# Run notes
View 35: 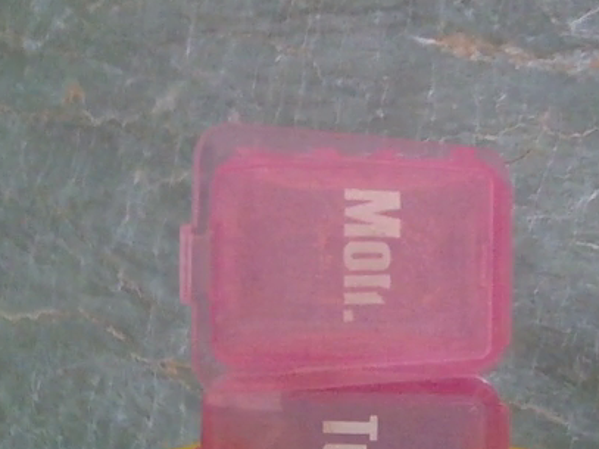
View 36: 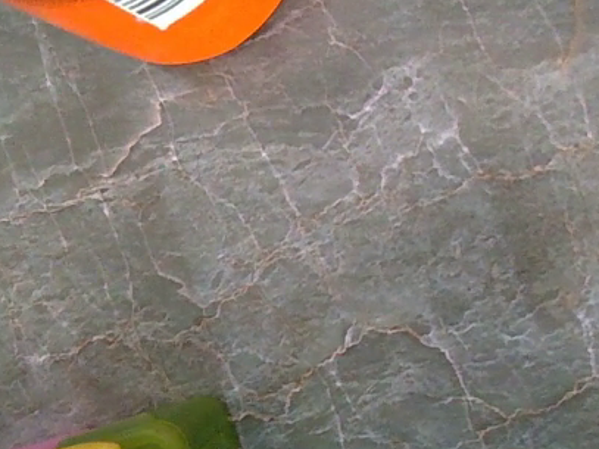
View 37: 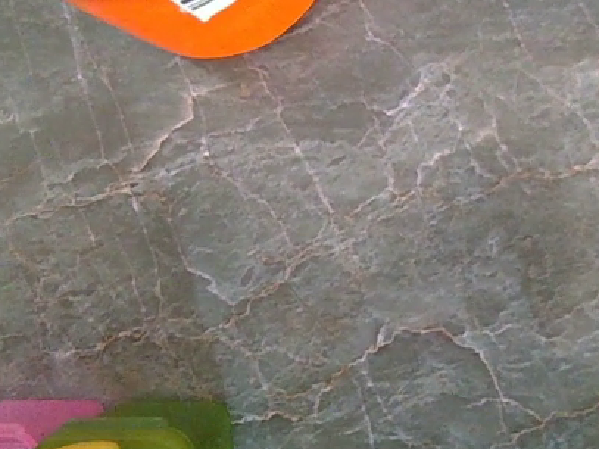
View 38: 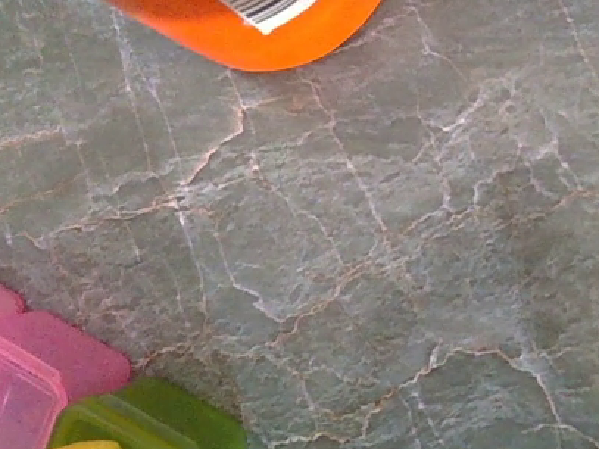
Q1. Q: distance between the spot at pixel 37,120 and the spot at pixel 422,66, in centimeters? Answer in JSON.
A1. {"result_cm": 8.2}

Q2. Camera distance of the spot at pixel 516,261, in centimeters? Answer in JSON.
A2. {"result_cm": 9.7}

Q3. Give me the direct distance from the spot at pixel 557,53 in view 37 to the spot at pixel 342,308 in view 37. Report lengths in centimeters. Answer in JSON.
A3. {"result_cm": 5.9}

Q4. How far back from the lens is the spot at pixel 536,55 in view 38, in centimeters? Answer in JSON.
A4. {"result_cm": 9.6}

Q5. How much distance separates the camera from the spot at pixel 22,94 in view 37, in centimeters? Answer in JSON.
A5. {"result_cm": 12.9}

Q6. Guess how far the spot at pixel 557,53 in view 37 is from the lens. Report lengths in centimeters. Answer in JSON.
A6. {"result_cm": 9.6}

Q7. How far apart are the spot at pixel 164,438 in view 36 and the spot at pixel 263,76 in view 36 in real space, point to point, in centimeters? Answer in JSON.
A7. {"result_cm": 6.8}

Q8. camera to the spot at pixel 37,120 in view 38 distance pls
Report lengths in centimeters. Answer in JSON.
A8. {"result_cm": 13.0}

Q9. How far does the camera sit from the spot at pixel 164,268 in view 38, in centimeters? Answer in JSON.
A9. {"result_cm": 12.0}

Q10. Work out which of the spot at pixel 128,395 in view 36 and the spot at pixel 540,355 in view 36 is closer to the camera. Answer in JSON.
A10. {"result": "spot at pixel 540,355 in view 36"}

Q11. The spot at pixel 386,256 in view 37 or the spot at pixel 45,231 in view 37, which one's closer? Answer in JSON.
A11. {"result": "spot at pixel 386,256 in view 37"}

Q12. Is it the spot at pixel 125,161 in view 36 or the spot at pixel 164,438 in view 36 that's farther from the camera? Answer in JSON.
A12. {"result": "spot at pixel 125,161 in view 36"}

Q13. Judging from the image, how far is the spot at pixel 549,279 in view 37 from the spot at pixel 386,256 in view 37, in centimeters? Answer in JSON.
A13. {"result_cm": 2.9}

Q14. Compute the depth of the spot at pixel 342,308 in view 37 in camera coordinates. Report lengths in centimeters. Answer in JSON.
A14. {"result_cm": 10.9}

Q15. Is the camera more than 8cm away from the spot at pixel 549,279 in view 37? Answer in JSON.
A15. {"result": true}

